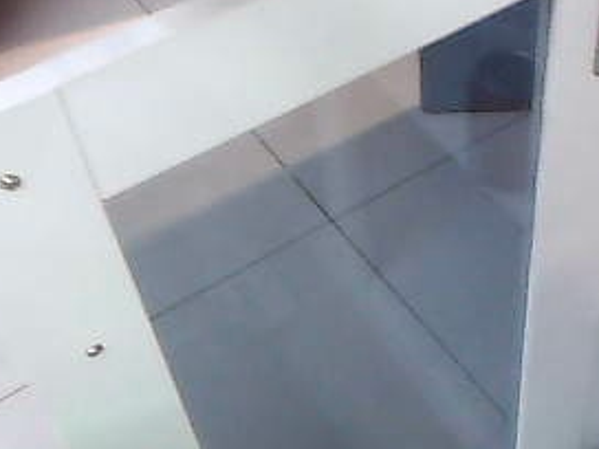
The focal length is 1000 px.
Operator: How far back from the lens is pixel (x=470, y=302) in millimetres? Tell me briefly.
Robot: The scene depth at pixel (x=470, y=302) is 704 millimetres.
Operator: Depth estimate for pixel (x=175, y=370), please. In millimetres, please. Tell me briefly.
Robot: Pixel (x=175, y=370) lies at roughly 580 millimetres from the camera.
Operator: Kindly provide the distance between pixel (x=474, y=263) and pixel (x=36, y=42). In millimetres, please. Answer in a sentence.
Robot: Taking depth into account, pixel (x=474, y=263) and pixel (x=36, y=42) are 1479 millimetres apart.
